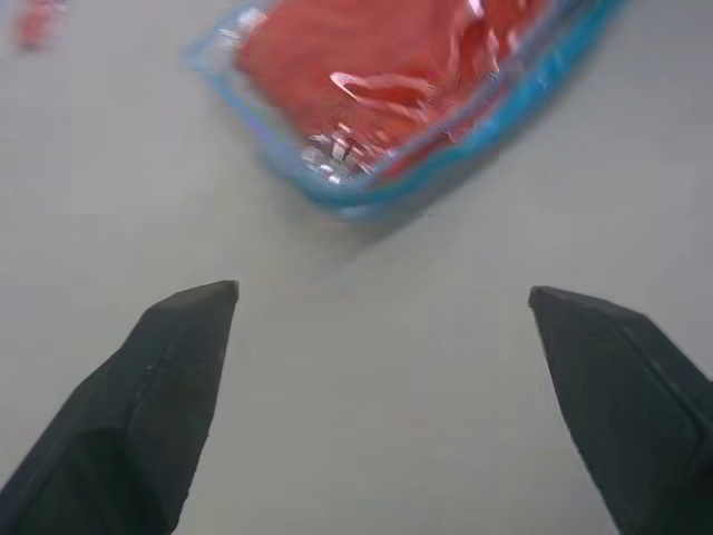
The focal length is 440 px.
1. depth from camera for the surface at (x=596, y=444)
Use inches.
about 3.0 inches
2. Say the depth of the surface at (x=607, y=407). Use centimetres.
about 7.2 centimetres
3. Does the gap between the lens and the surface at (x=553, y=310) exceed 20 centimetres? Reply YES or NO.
NO
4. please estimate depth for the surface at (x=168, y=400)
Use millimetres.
about 65 millimetres
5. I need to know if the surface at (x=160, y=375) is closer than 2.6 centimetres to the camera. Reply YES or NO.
NO
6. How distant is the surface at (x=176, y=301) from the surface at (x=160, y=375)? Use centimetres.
about 1.9 centimetres
